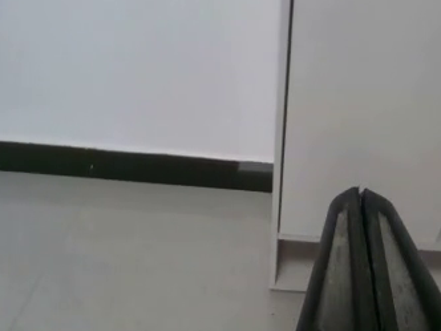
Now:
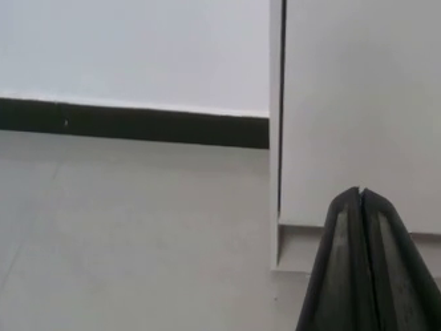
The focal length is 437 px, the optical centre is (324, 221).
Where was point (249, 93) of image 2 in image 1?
[253, 140]
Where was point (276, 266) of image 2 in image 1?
[274, 284]
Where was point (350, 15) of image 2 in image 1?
[337, 58]
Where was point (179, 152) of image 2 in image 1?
[189, 192]
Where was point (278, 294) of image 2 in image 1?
[276, 310]
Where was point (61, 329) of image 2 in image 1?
out of view
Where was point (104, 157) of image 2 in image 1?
[123, 196]
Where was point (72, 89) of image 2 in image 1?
[101, 137]
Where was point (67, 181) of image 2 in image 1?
[89, 215]
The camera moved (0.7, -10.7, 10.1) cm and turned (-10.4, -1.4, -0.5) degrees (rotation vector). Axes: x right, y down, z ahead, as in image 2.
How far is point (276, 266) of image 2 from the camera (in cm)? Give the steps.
Match in image 1: (274, 284)
Lens distortion: small
Without the rotation = (274, 284) rotated by (10.4, 1.4, 0.5) degrees = (285, 204)
Disparity in y = 204 - 266 = -62 px
Pixels from centre = 204 - 221 = -17 px
Depth = (focal length * move down - pixels from centre * move ahead) / disparity = (437 * (-10.7) - (-17) * 10.1) / (-62) = (-4675.9 - (-171.7)) / (-62) = -4504.2 / (-62) = 72.6 cm
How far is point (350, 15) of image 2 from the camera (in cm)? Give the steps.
Match in image 1: (337, 58)
Lens distortion: small
Without the rotation = (337, 58) rotated by (10.4, 1.4, 0.5) degrees = (351, -40)
Disparity in y = -40 - 15 = -55 px
Pixels from centre = -40 - 221 = -261 px
Depth = (focal length * move down - pixels from centre * move ahead) / disparity = (437 * (-10.7) - (-261) * 10.1) / (-55) = (-4675.9 - (-2636.1)) / (-55) = -2039.8 / (-55) = 37.1 cm
